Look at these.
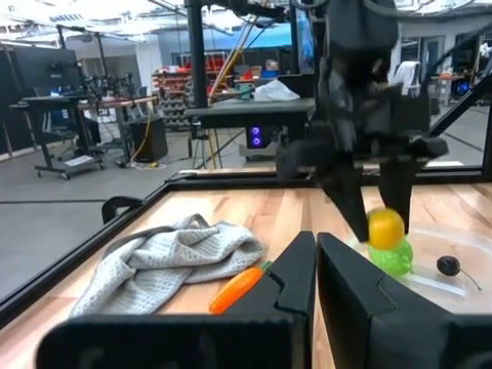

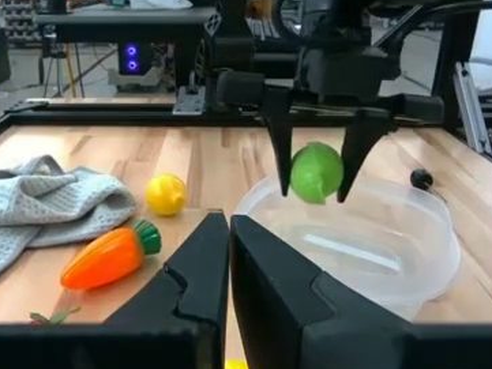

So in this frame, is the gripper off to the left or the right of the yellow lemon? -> right
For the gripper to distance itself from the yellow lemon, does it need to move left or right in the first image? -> left
